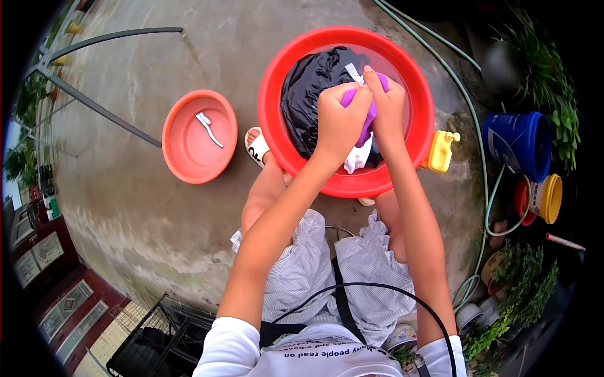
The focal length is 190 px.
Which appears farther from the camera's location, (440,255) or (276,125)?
(276,125)

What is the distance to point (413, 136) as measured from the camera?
58.7 cm

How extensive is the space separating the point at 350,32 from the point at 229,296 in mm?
778

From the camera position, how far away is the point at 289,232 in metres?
0.273

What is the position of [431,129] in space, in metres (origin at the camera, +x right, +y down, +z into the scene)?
(0.454, -0.195, 0.524)

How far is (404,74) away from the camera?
0.534 m

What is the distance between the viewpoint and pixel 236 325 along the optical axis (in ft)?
0.644

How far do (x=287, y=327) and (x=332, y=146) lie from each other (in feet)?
1.397

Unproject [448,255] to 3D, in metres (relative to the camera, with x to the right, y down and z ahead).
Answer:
(0.821, 0.378, 0.773)

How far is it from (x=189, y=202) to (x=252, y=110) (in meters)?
0.553

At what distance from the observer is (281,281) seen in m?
0.348

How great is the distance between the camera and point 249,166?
814mm

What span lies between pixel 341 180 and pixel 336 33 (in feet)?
1.798

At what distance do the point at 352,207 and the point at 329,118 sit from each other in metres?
0.640

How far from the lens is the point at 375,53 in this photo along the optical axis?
585mm

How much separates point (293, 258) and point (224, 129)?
0.620 metres

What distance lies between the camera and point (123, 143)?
0.865 metres

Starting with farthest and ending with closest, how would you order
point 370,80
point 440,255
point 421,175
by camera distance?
point 421,175 > point 440,255 > point 370,80

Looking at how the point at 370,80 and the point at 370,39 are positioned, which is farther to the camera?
the point at 370,39

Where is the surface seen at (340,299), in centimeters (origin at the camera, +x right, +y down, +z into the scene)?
(10.6, 28.6, 42.1)

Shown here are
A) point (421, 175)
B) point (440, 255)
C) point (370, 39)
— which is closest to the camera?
point (440, 255)

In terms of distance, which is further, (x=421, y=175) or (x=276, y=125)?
(x=421, y=175)

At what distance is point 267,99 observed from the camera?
572mm
